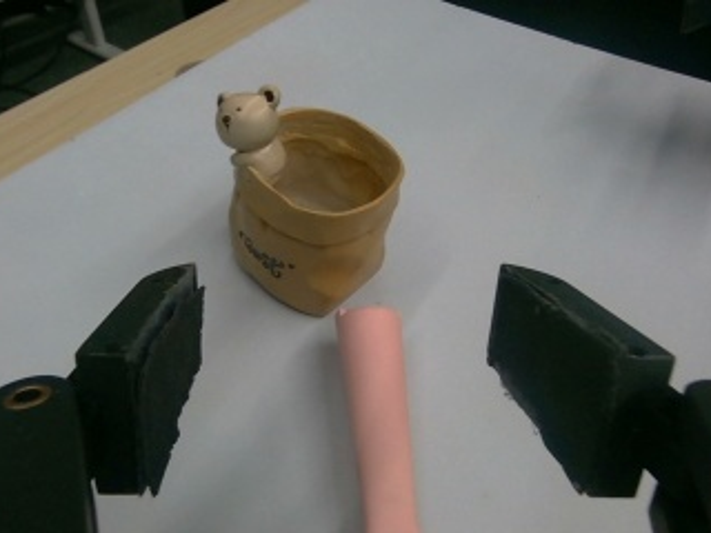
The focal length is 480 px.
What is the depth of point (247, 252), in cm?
24.8
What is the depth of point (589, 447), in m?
0.072
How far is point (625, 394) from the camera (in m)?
0.068
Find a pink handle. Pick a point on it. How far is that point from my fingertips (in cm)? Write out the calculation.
Where the fingertips would meet: pixel (345, 298), depth ≈ 11.4 cm
Pink handle: pixel (367, 325), depth ≈ 21.4 cm
Forward = object depth − fingertip depth = 21.4 − 11.4 = 10.0 cm
Right of the fingertips ≈ 1.8 cm
Down from the fingertips ≈ 1.9 cm
Distance = √(forward² + right² + down²) = √(10.0² + 1.8² + 1.9²) = 10.3 cm
